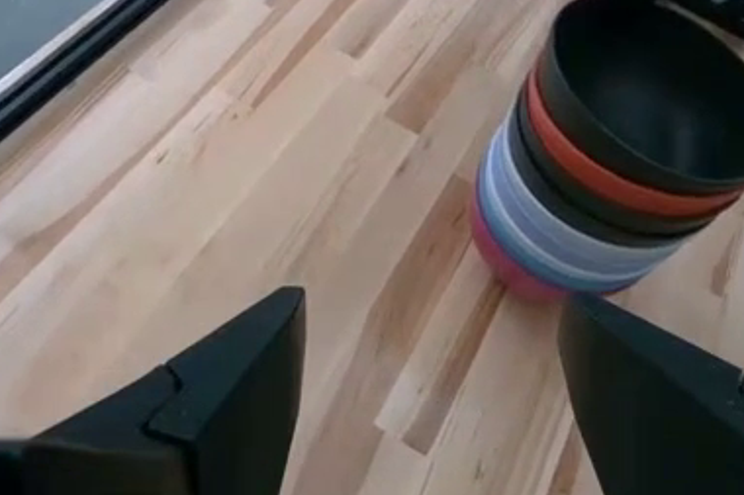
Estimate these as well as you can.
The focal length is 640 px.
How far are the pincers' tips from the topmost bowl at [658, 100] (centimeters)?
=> Roughly 37.7 centimeters.
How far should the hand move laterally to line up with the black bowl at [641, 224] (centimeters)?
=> Should be 14.2 centimeters right.
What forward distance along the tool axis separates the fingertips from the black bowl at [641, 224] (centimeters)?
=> Approximately 25.8 centimeters.
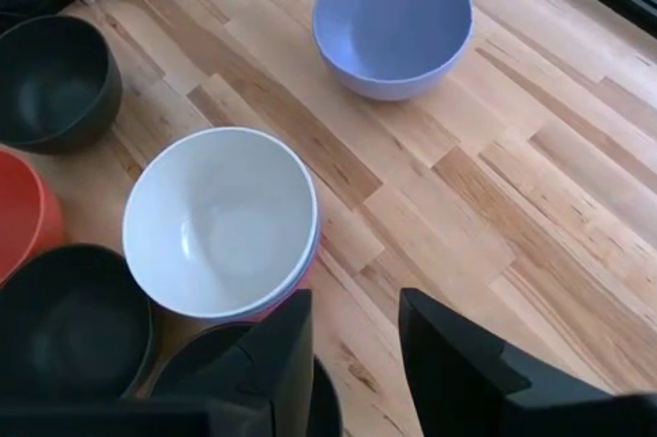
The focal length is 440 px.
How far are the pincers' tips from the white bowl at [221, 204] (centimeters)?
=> Roughly 32.8 centimeters.
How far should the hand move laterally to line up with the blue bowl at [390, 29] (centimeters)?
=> Should be 6.5 centimeters right.
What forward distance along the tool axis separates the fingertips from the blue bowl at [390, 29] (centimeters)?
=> Approximately 42.4 centimeters.
